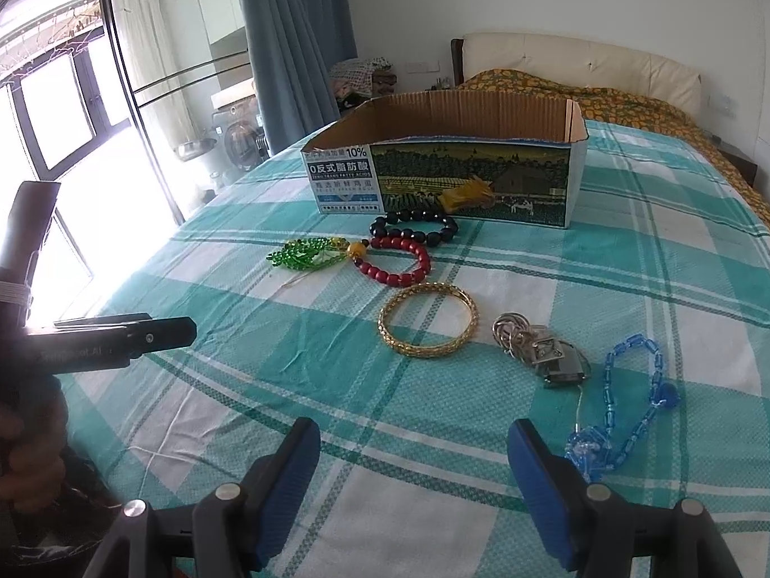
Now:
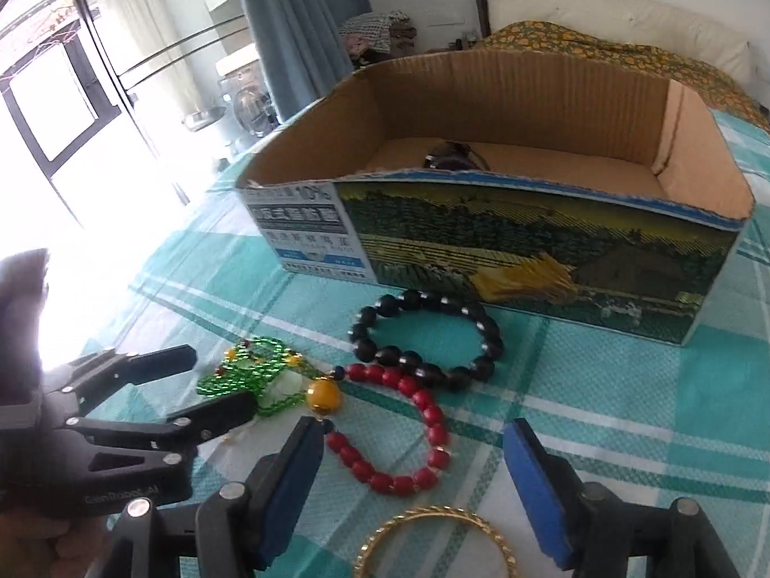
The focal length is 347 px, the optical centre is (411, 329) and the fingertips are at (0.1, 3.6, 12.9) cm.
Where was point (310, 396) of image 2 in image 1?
[347, 251]
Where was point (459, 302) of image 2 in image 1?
[432, 212]
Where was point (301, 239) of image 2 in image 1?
[339, 185]
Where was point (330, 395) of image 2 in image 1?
[361, 248]
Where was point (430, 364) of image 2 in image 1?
[418, 231]
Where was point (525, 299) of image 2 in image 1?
[468, 208]
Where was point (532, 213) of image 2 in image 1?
[467, 154]
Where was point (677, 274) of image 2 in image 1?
[544, 177]
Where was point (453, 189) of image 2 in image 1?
[430, 145]
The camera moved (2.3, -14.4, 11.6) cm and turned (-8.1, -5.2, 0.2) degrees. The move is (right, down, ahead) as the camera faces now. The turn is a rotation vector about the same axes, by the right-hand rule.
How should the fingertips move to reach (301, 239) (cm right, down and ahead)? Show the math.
In image 1: (339, 185)
Lens distortion: too large to triangulate
Depth ≈ 20.6 cm
Right of the camera ≈ -7.0 cm
Down from the camera ≈ -5.7 cm
Offset = (right, down, depth) − fingertips = (-7.0, -5.7, 20.6) − (0.1, 3.6, 12.9) = (-7.1, -9.3, 7.7) cm
Is that point where the fingertips would close? no
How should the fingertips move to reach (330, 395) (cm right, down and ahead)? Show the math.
In image 1: (361, 248)
Lens distortion: small
Corrected for the turn = (361, 248) rotated by (8.1, 5.2, -0.2) degrees = (391, 195)
Disparity in y = 195 − 395 = -200 px
Pixels from centre = 195 − 329 = -134 px
Depth = (focal length × move down − pixels from centre × move ahead) ÷ disparity = (347 × (-14.4) − (-134) × 11.6) ÷ (-200) = (-4996.8 − (-1554.4)) ÷ (-200) = -3442.4 ÷ (-200) = 17.2 cm
Right of the camera ≈ -4.2 cm
Down from the camera ≈ 3.4 cm
Offset = (right, down, depth) − fingertips = (-4.2, 3.4, 17.2) − (0.1, 3.6, 12.9) = (-4.3, -0.2, 4.3) cm
Is that point where the fingertips would close? no
